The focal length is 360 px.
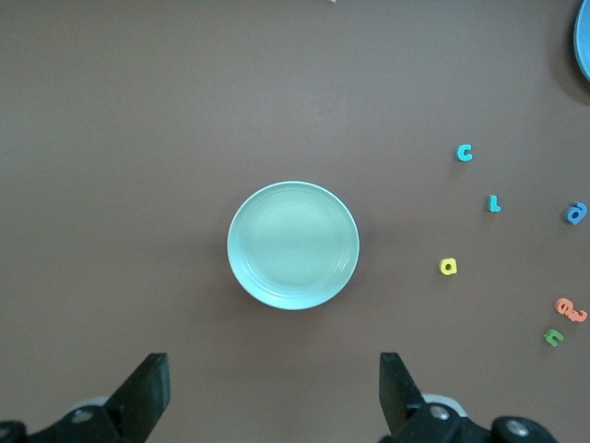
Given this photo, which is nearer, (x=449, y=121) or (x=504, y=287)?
(x=449, y=121)

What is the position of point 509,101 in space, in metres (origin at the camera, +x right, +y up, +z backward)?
(0.316, 0.186, -0.529)

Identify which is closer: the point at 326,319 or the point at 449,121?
the point at 449,121

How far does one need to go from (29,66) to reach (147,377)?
22.76 inches

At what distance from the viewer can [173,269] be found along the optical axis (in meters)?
0.564

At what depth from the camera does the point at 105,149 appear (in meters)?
0.531

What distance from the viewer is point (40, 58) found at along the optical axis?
0.509 meters

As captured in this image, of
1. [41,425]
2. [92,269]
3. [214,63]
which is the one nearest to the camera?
[214,63]

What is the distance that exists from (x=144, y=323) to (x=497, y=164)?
61.1 centimetres

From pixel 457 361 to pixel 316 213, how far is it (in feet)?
1.143

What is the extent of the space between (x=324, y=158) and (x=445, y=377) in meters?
0.422

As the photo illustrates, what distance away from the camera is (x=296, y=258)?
559mm

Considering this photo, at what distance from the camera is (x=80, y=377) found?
592mm

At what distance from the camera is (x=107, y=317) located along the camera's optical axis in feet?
1.888

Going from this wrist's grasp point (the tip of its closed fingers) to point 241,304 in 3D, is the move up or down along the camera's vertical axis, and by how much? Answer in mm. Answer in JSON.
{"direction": "down", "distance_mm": 64}

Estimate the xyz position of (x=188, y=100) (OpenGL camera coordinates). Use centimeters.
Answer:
(-16.0, 18.4, -52.1)

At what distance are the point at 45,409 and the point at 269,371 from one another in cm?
38.5

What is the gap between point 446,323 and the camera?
586 mm

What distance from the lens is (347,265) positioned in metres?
0.548

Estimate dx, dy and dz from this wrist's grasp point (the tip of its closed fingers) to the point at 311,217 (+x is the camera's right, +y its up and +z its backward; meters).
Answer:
(0.031, 0.075, -0.383)

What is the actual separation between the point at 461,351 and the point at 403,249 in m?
0.205

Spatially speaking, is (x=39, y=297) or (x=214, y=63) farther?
(x=39, y=297)

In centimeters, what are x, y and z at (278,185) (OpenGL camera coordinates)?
(-2.8, 5.8, -52.2)

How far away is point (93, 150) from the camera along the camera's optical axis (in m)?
0.531

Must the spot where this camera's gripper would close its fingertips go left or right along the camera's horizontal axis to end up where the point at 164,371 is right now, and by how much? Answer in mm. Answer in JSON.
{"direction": "left", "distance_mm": 46}

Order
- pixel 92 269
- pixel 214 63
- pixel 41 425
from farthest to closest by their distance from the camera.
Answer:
pixel 41 425, pixel 92 269, pixel 214 63

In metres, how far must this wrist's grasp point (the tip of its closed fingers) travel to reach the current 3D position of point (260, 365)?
0.464
